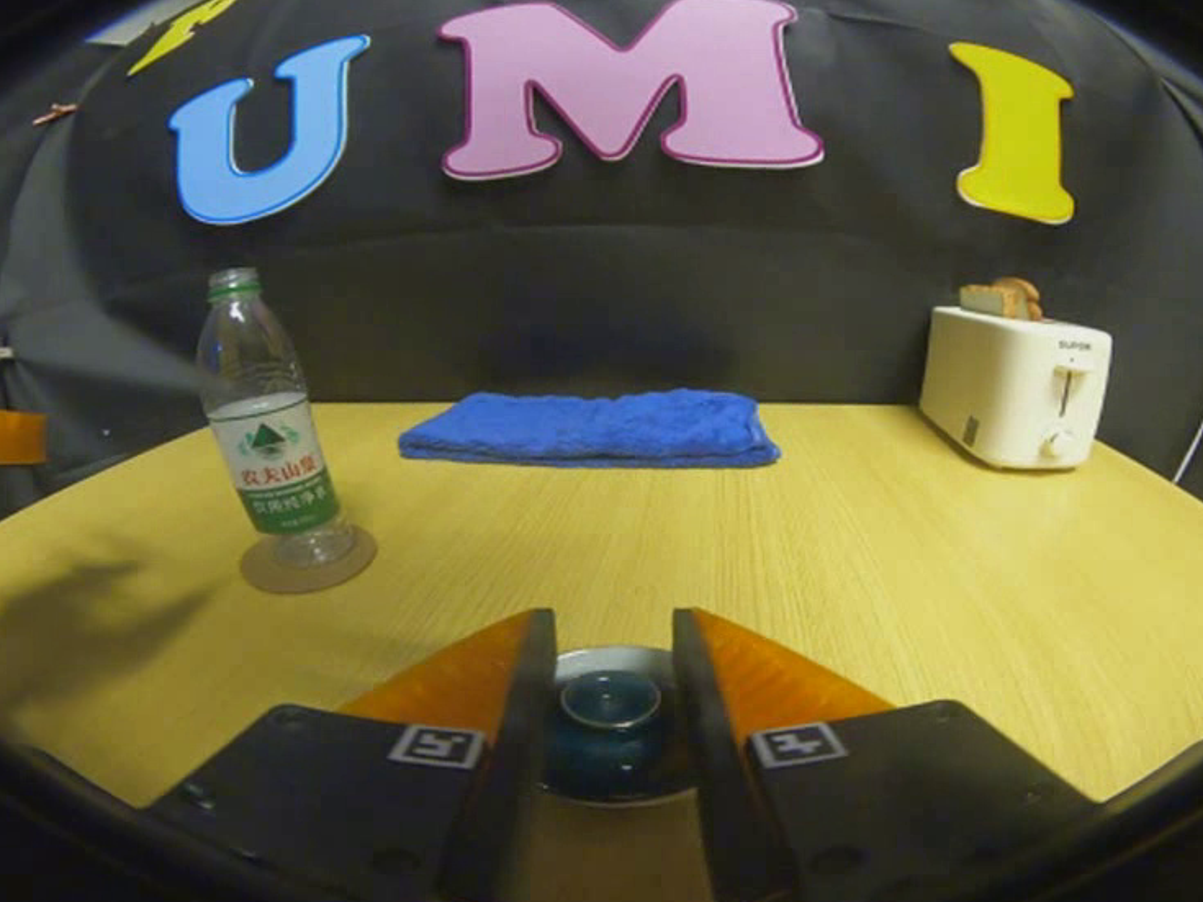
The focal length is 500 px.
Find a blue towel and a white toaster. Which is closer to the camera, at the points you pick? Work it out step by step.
Blue towel: pixel (670, 429), depth ≈ 43.9 cm
White toaster: pixel (1020, 372), depth ≈ 29.7 cm
Compare the depths: 29.7 < 43.9
Answer: white toaster
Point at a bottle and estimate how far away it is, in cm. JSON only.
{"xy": [256, 393], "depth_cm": 20.2}
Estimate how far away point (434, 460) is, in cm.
42.8
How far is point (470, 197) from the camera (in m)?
0.422
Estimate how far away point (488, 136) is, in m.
0.366
